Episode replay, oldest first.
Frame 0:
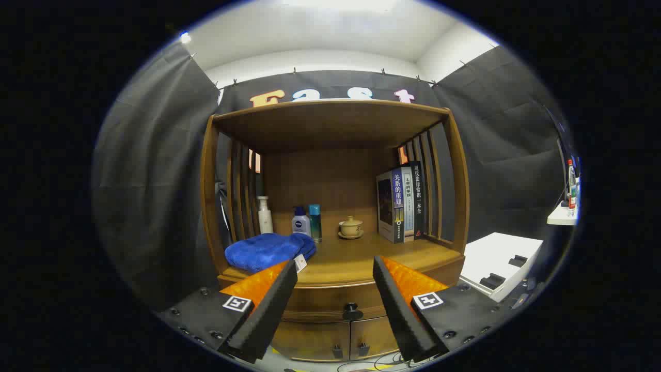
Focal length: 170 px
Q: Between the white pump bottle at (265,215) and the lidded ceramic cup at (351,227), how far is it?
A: 29.9 centimetres.
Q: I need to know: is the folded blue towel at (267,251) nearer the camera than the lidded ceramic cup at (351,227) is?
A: Yes.
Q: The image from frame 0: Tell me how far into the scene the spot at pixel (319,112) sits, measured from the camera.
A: 32.8 centimetres.
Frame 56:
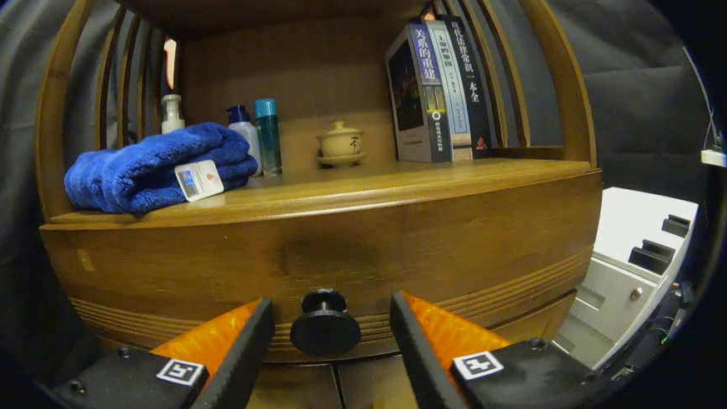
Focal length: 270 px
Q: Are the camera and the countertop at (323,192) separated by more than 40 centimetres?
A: No.
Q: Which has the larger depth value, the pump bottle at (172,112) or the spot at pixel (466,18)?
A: The pump bottle at (172,112).
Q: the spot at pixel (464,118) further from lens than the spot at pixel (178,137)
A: Yes.
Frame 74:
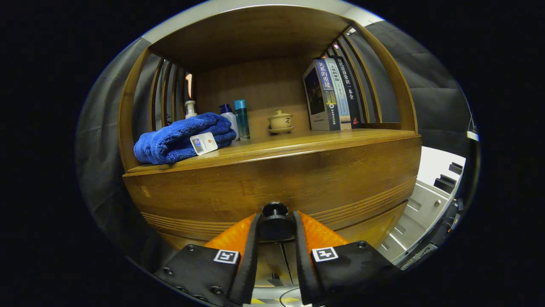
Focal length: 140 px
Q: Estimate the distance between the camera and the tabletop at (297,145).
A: 15.4 centimetres.
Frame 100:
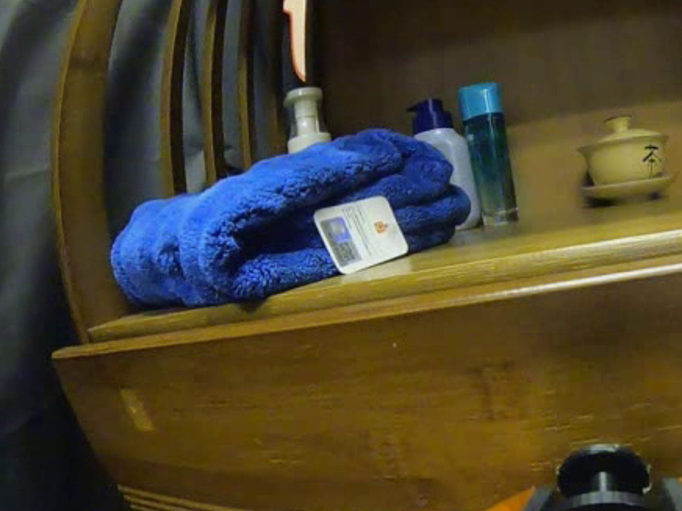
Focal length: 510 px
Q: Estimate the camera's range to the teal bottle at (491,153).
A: 44.6 centimetres.
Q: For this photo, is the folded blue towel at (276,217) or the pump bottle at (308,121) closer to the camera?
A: The folded blue towel.
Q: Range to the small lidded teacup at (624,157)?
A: 38.4 centimetres.
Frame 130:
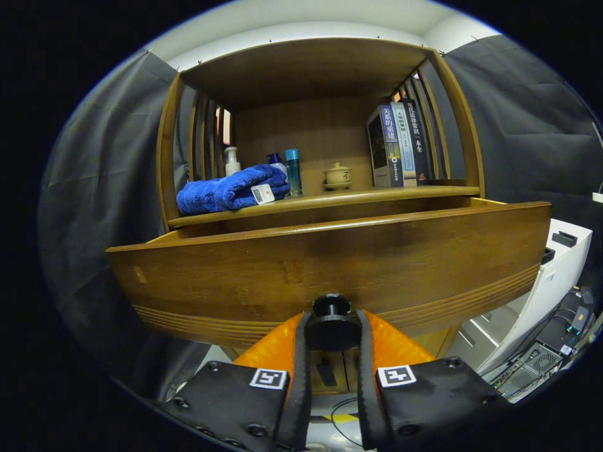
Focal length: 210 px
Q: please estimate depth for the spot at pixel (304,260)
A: 15.1 centimetres.
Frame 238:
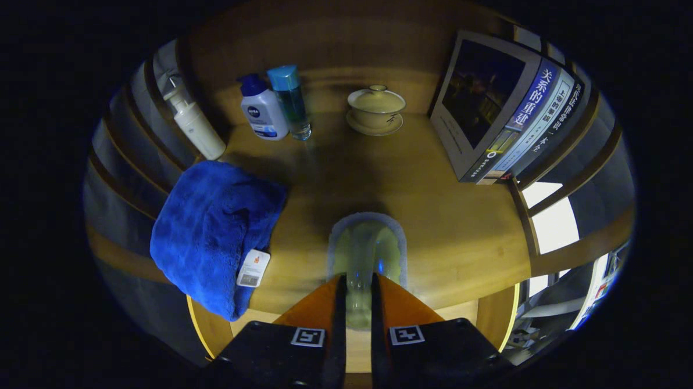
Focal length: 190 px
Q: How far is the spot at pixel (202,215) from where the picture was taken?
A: 15.3 centimetres.
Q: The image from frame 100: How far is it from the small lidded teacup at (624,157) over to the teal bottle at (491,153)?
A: 12.1 centimetres.
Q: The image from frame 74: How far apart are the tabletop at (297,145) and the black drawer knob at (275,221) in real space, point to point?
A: 9.5 centimetres.
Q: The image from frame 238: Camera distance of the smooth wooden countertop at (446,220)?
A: 21.4 centimetres.
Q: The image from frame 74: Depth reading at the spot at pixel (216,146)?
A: 23.3 centimetres.
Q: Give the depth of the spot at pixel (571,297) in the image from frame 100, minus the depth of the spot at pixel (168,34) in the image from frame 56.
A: -20.5 centimetres.
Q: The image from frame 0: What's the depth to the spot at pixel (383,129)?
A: 44.4 centimetres.
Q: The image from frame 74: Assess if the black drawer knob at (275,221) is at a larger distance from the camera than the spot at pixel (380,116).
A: No.
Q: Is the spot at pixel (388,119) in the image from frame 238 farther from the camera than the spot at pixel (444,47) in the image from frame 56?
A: No.
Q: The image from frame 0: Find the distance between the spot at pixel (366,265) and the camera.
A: 34.8 centimetres.
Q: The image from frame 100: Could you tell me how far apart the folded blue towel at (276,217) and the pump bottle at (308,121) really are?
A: 31.8 centimetres.
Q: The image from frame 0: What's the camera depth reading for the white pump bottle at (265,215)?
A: 53.8 centimetres.
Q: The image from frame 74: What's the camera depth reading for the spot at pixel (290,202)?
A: 15.9 centimetres.
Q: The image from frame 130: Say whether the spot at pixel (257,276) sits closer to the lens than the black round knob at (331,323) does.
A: No.
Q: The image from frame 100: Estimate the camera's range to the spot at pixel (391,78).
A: 56.7 centimetres.
